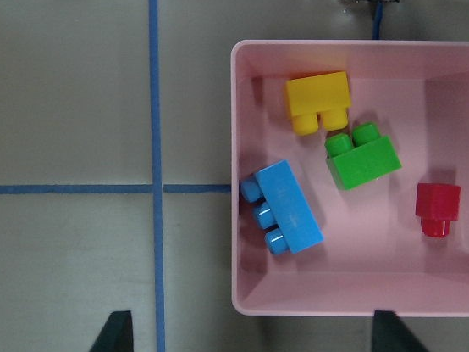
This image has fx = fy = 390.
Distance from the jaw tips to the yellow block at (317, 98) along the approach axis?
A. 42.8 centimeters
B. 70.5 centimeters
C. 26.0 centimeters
C
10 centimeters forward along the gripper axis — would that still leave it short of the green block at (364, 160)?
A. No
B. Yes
B
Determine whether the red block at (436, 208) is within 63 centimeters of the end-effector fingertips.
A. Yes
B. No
A
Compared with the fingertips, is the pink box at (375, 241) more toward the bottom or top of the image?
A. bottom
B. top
B
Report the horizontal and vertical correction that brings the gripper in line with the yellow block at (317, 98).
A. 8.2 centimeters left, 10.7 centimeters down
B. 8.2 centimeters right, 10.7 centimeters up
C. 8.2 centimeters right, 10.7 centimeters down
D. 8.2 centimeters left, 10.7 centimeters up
B
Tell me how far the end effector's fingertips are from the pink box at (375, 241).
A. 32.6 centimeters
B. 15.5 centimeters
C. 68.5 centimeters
A
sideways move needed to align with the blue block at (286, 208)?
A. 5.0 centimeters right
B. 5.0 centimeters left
A
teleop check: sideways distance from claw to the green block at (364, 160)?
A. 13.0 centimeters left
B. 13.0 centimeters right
B
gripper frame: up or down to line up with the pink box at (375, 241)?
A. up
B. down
B
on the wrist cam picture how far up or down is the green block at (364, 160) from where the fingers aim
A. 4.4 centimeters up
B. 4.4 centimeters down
A
